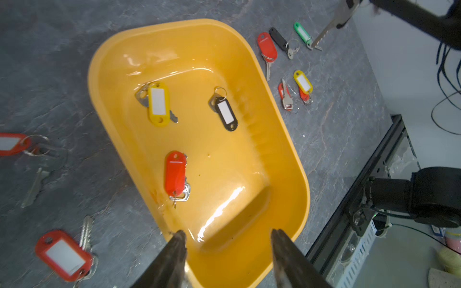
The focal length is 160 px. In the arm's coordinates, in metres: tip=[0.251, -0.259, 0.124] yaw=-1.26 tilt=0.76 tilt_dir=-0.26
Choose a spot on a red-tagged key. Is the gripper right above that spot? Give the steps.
Red-tagged key: at (175, 167)
Spot straight below the gripper: (186, 202)
Offset right in the image ≈ -0.016 m
Offset up in the image ≈ 0.040 m
Image right, in the arm's axes = (cos(yaw), sin(yaw)) = (cos(-1.26), sin(-1.26)) = (0.306, -0.952)
Image up, in the arm's axes = (-sin(yaw), cos(yaw)) = (0.952, 0.306)
Move = offset right · image right + offset up · image up = -0.016 · (0.306, -0.952) + 0.040 · (0.952, 0.306) = (0.033, 0.027) m
Target = tip + move = (0.251, -0.259) + (0.033, 0.027) = (0.284, -0.232) m
Length of the move = √(0.033² + 0.027²) = 0.043 m
Lined up (within 0.02 m)? 0.043 ≥ 0.02, so no
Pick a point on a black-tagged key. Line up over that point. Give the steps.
Black-tagged key: at (223, 108)
Spot straight below the gripper: (186, 202)
Offset right in the image ≈ 0.046 m
Offset up in the image ≈ 0.118 m
Image right, in the arm's axes = (cos(yaw), sin(yaw)) = (cos(-1.26), sin(-1.26)) = (0.306, -0.952)
Image up, in the arm's axes = (-sin(yaw), cos(yaw)) = (0.952, 0.306)
Move = offset right · image right + offset up · image up = 0.046 · (0.306, -0.952) + 0.118 · (0.952, 0.306) = (0.126, -0.008) m
Target = tip + move = (0.251, -0.259) + (0.126, -0.008) = (0.377, -0.267) m
Length of the move = √(0.126² + (-0.008)²) = 0.126 m
Lined up before the move (within 0.02 m)? 0.126 ≥ 0.02, so no
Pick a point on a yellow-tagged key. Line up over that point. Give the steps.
Yellow-tagged key: at (303, 82)
Spot straight below the gripper: (186, 202)
Offset right in the image ≈ 0.215 m
Offset up in the image ≈ 0.194 m
Image right, in the arm's axes = (cos(yaw), sin(yaw)) = (cos(-1.26), sin(-1.26)) = (0.306, -0.952)
Image up, in the arm's axes = (-sin(yaw), cos(yaw)) = (0.952, 0.306)
Move = offset right · image right + offset up · image up = 0.215 · (0.306, -0.952) + 0.194 · (0.952, 0.306) = (0.250, -0.145) m
Target = tip + move = (0.251, -0.259) + (0.250, -0.145) = (0.501, -0.404) m
Length of the move = √(0.250² + (-0.145)²) = 0.289 m
Lined up before the move (within 0.02 m)? 0.289 ≥ 0.02, so no
